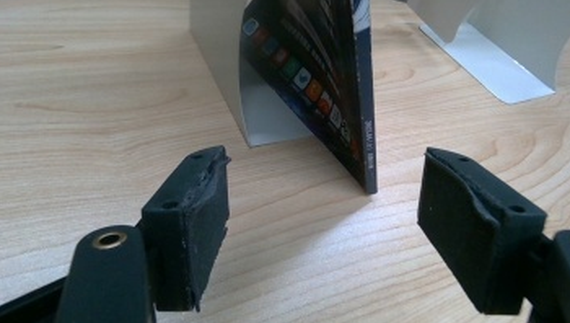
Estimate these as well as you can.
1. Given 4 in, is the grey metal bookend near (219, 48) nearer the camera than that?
No.
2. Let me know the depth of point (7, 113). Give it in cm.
Maybe 20 cm.
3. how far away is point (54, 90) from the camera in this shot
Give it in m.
The camera is 0.22 m from point (54, 90).
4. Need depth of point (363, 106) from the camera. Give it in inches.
I'd say 6 in.
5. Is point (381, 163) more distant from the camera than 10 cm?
Yes.
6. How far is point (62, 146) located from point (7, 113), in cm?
Best guess: 4 cm.
